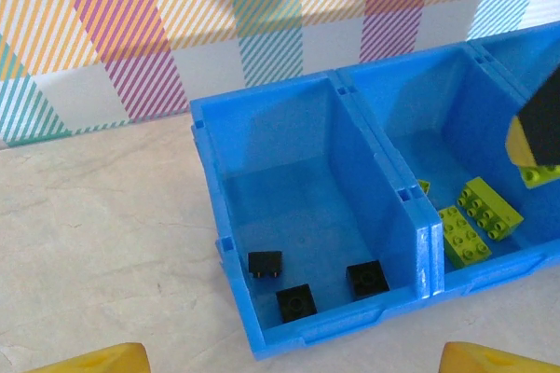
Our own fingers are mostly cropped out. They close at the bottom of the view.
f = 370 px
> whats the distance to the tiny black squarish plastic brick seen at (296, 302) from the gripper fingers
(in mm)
244 millimetres
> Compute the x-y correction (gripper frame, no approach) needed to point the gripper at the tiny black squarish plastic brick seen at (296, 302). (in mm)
6 millimetres right, 138 millimetres down
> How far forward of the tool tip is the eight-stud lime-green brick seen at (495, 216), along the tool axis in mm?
266 millimetres
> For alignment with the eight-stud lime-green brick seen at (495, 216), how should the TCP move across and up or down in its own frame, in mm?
208 millimetres right, 82 millimetres down
